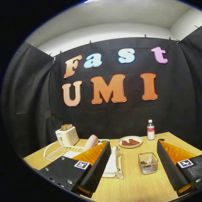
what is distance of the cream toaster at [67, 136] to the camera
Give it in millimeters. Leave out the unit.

635

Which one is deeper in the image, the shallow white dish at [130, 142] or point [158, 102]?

point [158, 102]

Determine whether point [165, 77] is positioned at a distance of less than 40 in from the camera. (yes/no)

yes

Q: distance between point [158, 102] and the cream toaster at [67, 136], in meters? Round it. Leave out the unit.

0.87

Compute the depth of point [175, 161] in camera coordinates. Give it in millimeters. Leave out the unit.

52

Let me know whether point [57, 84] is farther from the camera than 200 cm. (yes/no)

no

